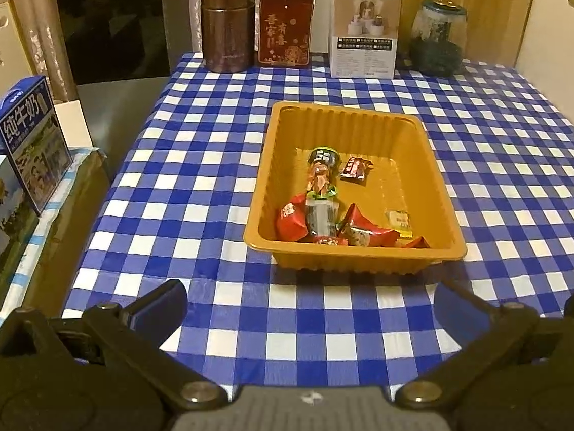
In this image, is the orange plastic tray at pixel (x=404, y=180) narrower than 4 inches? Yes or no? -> no
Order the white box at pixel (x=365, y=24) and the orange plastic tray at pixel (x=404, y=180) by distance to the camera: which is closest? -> Between the white box at pixel (x=365, y=24) and the orange plastic tray at pixel (x=404, y=180), the lens is nearest to the orange plastic tray.
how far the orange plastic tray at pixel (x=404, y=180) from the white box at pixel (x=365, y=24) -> The real-world distance between the orange plastic tray at pixel (x=404, y=180) and the white box at pixel (x=365, y=24) is approximately 35.6 centimeters.
